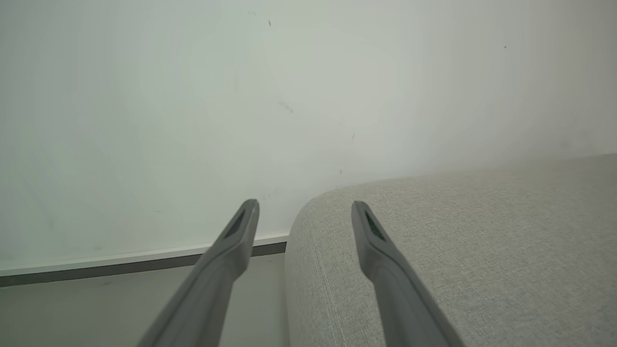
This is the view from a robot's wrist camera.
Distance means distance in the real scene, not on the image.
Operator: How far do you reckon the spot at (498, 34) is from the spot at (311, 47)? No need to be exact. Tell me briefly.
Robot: Approximately 44 centimeters.
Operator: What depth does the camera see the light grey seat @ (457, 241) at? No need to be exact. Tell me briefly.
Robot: Approximately 24 centimeters.
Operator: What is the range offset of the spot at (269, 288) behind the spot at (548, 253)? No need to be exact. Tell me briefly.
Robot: Close to 42 centimeters.
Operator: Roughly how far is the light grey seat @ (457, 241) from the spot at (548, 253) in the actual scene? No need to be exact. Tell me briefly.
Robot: roughly 8 centimeters
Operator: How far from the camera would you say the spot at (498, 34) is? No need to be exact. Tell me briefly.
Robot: Somewhere near 51 centimeters.
